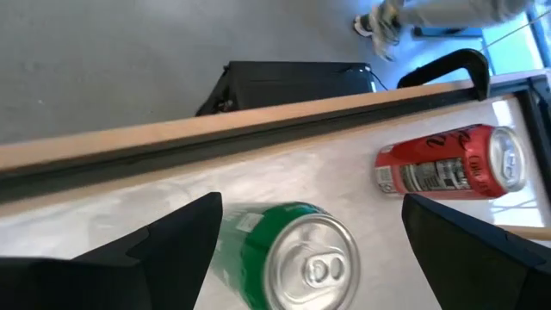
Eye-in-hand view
The surface at (239,94) and the surface at (271,27): which is further from the camera?
the surface at (271,27)

Is the surface at (171,232) out past 10 centimetres from the camera? (Y/N)
N

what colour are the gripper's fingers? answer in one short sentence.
the gripper's fingers are black.

From the viewpoint of this shot, is the surface at (436,165) under 10 centimetres away? (Y/N)
N

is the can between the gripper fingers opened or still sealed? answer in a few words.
still sealed

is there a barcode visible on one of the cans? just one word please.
yes

How far into the scene is the green can seen at (293,257), counting from the camera? Roughly is fine.
13 centimetres

